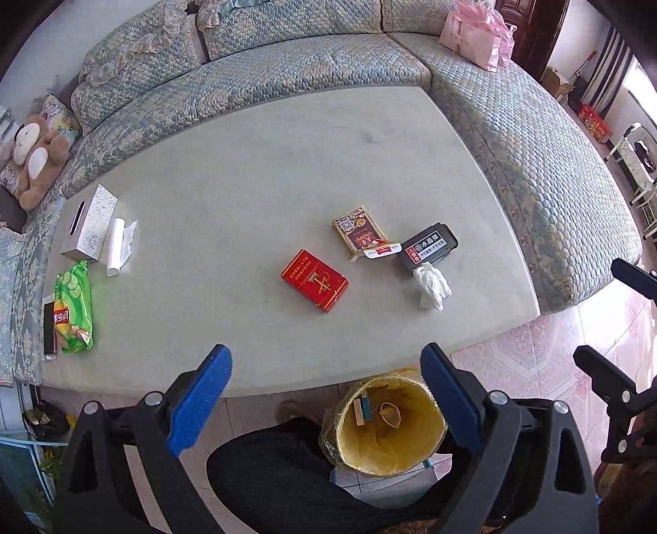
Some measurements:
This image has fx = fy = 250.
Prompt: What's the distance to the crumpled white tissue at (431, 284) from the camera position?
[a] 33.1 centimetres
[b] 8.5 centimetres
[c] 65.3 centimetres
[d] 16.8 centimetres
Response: a

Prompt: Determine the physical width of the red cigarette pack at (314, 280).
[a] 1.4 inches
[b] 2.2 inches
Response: b

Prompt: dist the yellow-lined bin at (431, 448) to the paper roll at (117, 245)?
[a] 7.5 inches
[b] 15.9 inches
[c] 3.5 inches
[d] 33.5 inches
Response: d

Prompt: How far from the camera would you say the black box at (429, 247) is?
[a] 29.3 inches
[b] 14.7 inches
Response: b

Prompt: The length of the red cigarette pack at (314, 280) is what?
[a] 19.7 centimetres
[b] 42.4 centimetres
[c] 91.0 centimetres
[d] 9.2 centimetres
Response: d

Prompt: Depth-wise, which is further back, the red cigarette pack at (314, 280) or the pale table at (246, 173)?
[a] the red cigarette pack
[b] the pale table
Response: b

